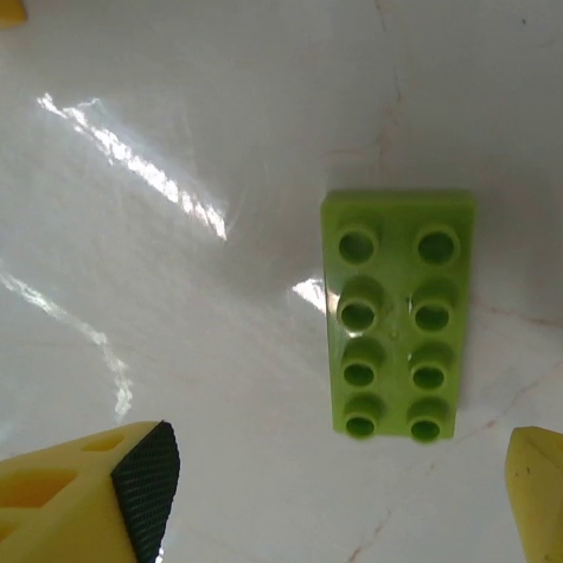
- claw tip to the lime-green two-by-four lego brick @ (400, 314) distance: 3.2 centimeters
